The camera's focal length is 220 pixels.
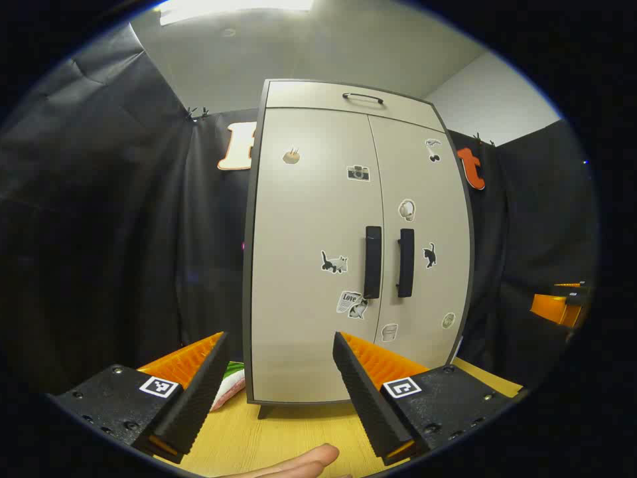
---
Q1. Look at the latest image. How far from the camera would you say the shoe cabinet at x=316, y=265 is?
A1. roughly 15.1 inches

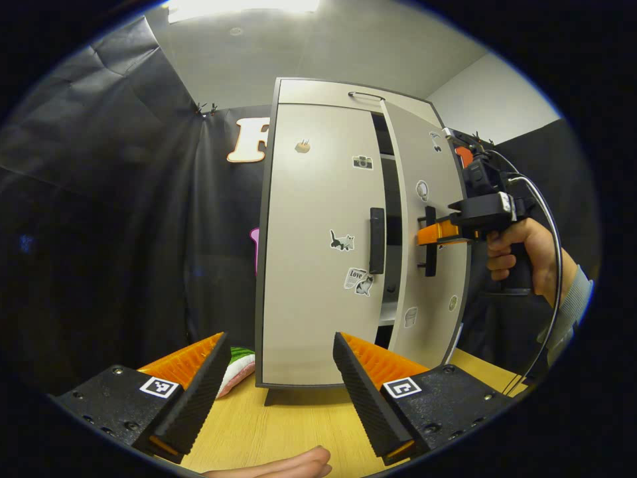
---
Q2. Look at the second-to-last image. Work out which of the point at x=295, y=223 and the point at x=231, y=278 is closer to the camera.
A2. the point at x=295, y=223

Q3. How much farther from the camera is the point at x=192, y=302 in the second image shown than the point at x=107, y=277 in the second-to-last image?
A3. 16.7 inches

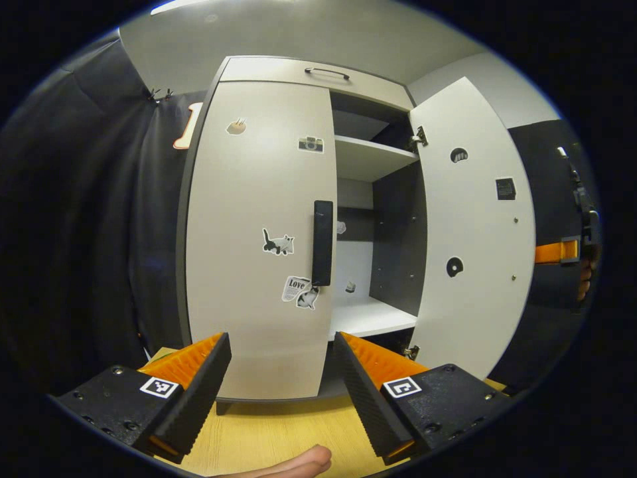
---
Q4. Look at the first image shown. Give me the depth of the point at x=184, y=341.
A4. roughly 27.8 inches

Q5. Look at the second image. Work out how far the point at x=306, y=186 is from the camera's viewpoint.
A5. roughly 16.8 inches

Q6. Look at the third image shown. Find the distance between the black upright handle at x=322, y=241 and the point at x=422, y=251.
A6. roughly 12.7 inches

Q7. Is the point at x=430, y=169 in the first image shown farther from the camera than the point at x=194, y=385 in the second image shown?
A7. yes

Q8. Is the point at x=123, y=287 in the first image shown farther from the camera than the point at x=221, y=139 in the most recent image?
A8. yes

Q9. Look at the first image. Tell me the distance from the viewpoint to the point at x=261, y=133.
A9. roughly 15.7 inches

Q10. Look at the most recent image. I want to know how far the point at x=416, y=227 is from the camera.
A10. roughly 20.7 inches

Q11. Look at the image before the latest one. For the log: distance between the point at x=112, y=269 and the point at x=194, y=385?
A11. roughly 22.3 inches

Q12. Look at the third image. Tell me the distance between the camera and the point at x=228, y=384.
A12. roughly 12.0 inches

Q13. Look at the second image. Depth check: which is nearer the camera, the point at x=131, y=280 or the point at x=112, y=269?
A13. the point at x=112, y=269

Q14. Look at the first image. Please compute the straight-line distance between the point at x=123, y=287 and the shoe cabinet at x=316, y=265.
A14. roughly 22.5 inches

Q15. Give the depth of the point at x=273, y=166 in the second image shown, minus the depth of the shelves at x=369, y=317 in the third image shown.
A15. -3.2 inches

